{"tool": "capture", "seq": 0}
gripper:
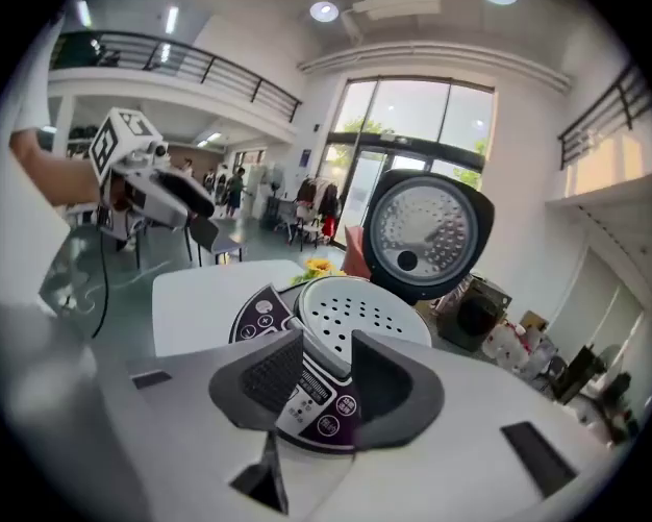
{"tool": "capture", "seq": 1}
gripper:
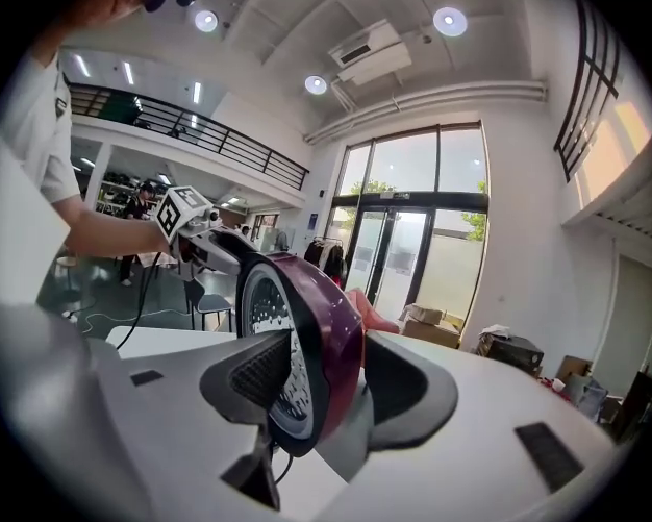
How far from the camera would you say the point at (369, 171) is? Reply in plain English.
Along the camera's viewing axis, the point at (369, 171) is 3.54 metres out.
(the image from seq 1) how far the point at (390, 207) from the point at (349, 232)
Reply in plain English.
In the real scene, the point at (390, 207) and the point at (349, 232) are separated by 1.12 metres, point to point.
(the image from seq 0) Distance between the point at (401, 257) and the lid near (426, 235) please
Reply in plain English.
The actual distance between the point at (401, 257) and the lid near (426, 235) is close to 0.08 metres.
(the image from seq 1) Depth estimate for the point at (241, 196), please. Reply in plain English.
Seen from the camera, the point at (241, 196) lies at a depth of 5.17 metres.
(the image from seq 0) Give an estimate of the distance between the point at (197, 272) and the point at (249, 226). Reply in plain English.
The distance separating the point at (197, 272) and the point at (249, 226) is roughly 3.62 metres.
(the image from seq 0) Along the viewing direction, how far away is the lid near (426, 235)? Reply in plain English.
The z-distance from the camera to the lid near (426, 235) is 0.31 metres.
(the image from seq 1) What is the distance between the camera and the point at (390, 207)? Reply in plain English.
The range from the camera to the point at (390, 207) is 3.04 metres.
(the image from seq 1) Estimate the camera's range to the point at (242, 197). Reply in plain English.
Measured from the camera, the point at (242, 197) is 5.04 metres away.
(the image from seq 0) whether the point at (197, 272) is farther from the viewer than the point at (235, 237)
no
